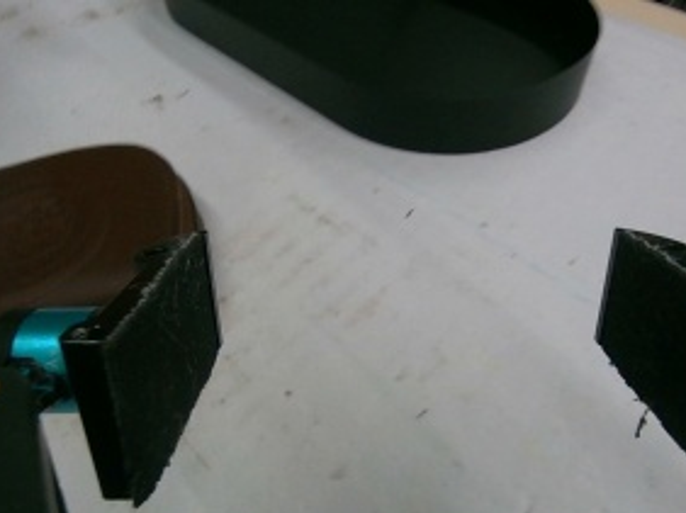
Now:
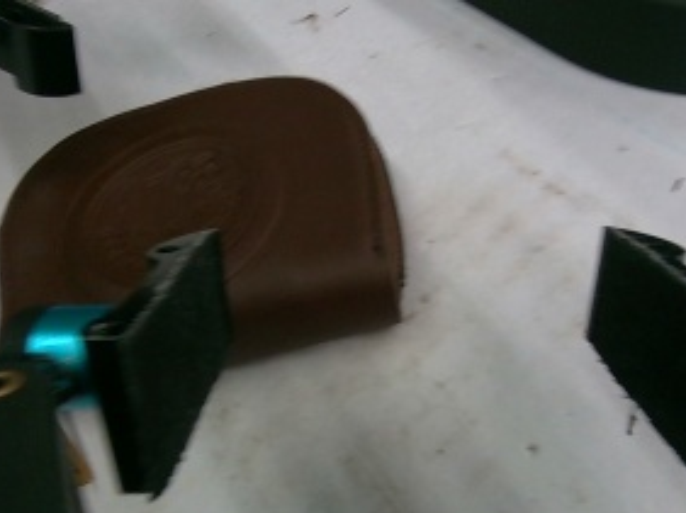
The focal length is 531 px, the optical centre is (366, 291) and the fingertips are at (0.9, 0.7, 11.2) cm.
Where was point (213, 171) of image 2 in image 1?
[56, 212]
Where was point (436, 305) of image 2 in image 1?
[231, 304]
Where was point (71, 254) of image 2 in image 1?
out of view
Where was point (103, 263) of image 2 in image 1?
out of view
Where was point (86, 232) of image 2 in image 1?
out of view
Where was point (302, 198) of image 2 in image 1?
[121, 229]
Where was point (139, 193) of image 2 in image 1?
out of view
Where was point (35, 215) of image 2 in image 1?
out of view
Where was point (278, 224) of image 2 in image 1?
[100, 248]
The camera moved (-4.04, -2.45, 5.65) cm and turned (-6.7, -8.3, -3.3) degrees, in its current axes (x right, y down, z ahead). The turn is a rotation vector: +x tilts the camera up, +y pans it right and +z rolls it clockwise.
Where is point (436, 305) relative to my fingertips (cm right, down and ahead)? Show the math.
Match in image 1: (231, 304)
Lens distortion: small
Corrected for the turn = (231, 304) rotated by (6.7, 8.3, 3.3) degrees = (311, 237)
Parallax in x = 311 − 436 = -125 px
Pixels from centre = 311 − 366 = -55 px
Depth = (focal length × move right − pixels from centre × move ahead) ÷ parallax = (531 × (-4.04) − (-55) × 5.65) ÷ (-125) = (-2145.24 − (-310.75)) ÷ (-125) = -1834.49 ÷ (-125) = 14.7 cm
Right of the camera = (x − centre x) × depth ÷ focal length = (436 − 366) × 14.7 ÷ 531 = 1.9 cm
Down from the camera = (y − centre y) × depth ÷ focal length = (305 − 291) × 14.7 ÷ 531 = 0.4 cm
Offset = (right, down, depth) − fingertips = (1.9, 0.4, 14.7) − (0.9, 0.7, 11.2) = (1.0, -0.3, 3.5) cm
Is that point where the fingertips would close? no
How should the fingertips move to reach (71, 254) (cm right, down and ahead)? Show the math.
Match in image 1: out of view, so can't triangulate
Depth by eye ≈ 13.6 cm
Right of the camera = (x − centre x) × depth ÷ focal length = (71 − 366) × 13.6 ÷ 531 = -7.6 cm
Down from the camera = (y − centre y) × depth ÷ focal length = (254 − 291) × 13.6 ÷ 531 = -0.9 cm
Offset = (right, down, depth) − fingertips = (-7.6, -0.9, 13.6) − (0.9, 0.7, 11.2) = (-8.5, -1.6, 2.4) cm
Is that point where the fingertips would close? no
